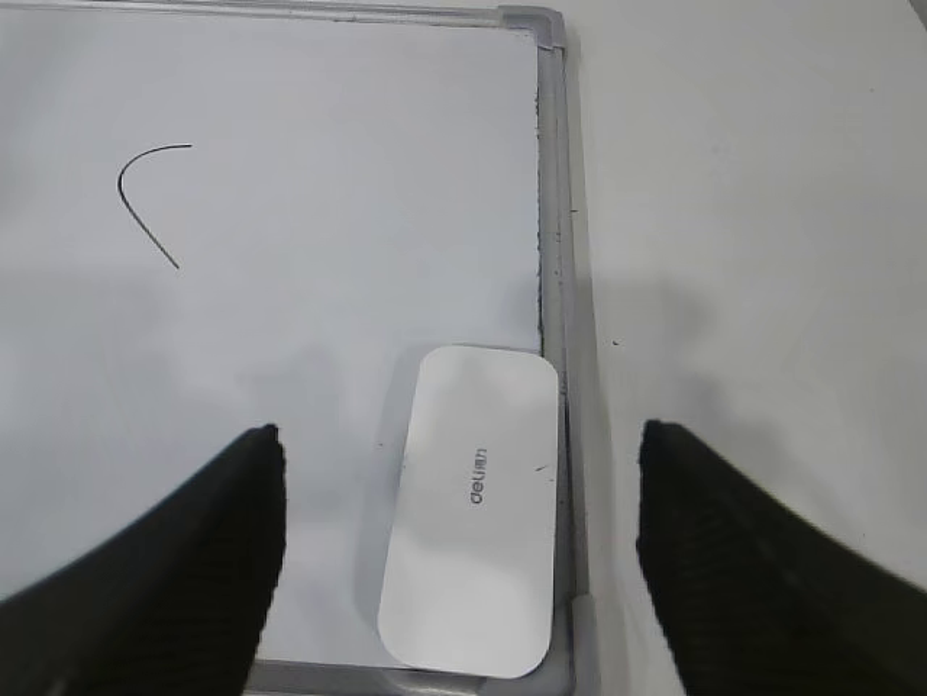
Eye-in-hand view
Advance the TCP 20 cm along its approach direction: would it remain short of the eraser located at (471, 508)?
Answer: no
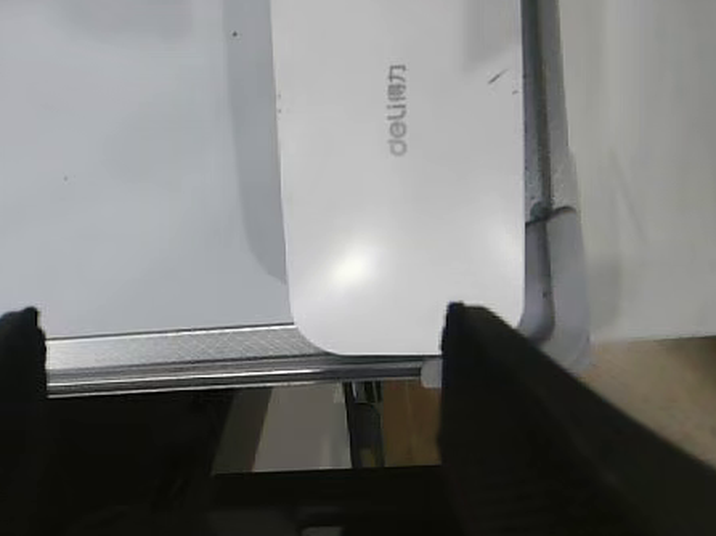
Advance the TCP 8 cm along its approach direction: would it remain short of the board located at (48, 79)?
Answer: yes
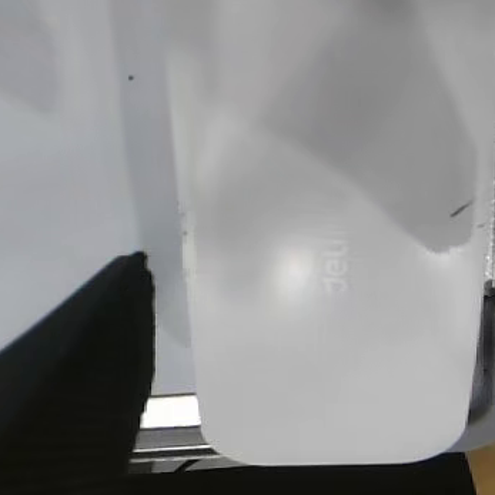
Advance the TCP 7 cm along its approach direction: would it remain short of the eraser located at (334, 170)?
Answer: no
